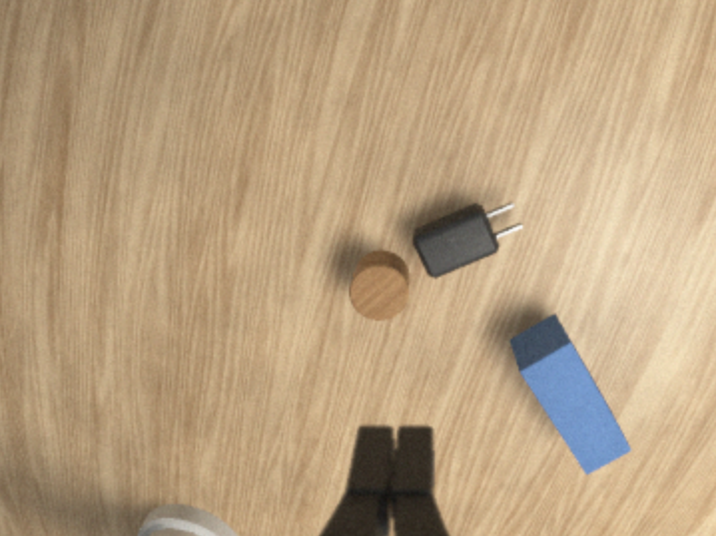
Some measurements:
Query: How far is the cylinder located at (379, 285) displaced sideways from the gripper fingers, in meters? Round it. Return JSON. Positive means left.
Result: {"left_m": 0.02}
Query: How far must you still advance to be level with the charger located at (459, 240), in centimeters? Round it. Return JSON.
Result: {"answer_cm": 19}
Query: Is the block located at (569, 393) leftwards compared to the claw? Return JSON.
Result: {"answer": false}
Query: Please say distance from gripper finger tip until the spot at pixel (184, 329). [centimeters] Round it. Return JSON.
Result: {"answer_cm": 26}
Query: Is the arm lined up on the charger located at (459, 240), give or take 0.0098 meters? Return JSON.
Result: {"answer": false}
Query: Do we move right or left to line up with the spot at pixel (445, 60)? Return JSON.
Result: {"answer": "right"}
